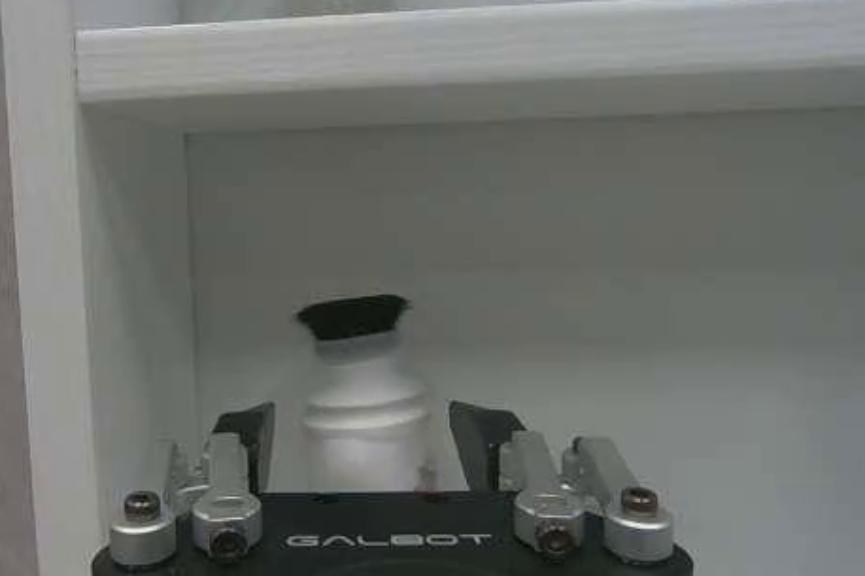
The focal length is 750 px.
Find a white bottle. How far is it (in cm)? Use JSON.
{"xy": [361, 406], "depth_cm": 20.3}
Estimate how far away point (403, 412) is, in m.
0.204
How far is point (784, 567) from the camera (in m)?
0.261
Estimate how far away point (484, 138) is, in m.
0.256
